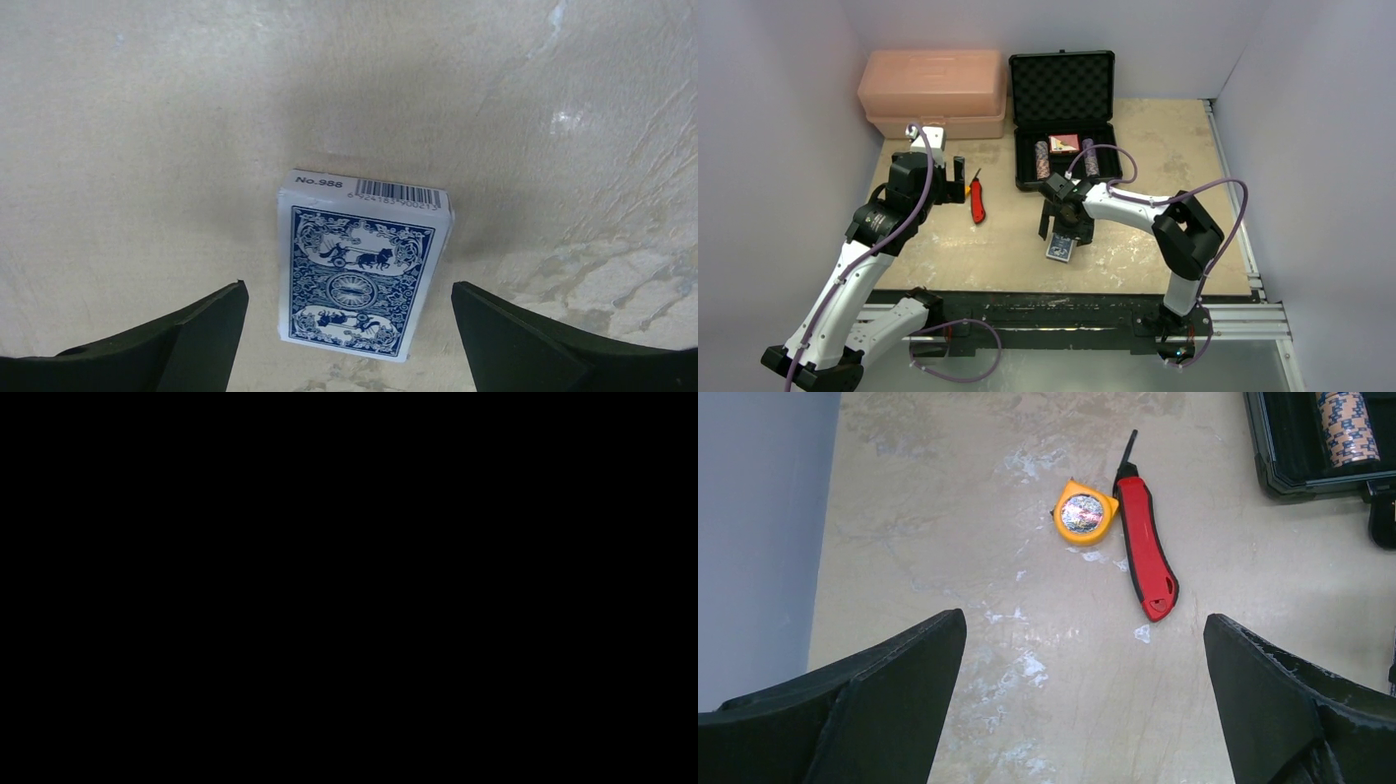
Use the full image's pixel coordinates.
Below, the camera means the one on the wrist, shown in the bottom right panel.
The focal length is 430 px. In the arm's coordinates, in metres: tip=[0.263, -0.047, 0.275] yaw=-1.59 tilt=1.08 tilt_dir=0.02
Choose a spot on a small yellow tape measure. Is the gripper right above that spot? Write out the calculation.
Small yellow tape measure: at (1083, 513)
Where the gripper would land: (1118, 642)
Error right in the image ≈ -0.033 m
Error up in the image ≈ 0.121 m
Image right, in the arm's axes = (cos(yaw), sin(yaw)) = (cos(-1.59), sin(-1.59)) = (-0.019, -1.000)
Image up, in the arm's axes = (-sin(yaw), cos(yaw)) = (1.000, -0.019)
Move = error right × image right + error up × image up = -0.033 × (-0.019, -1.000) + 0.121 × (1.000, -0.019) = (0.122, 0.031) m
Target = tip + move = (0.263, -0.047) + (0.122, 0.031) = (0.385, -0.016) m
Distance to move = √(0.122² + 0.031²) = 0.126 m
Lined up (within 0.02 m)? 0.126 ≥ 0.02, so no
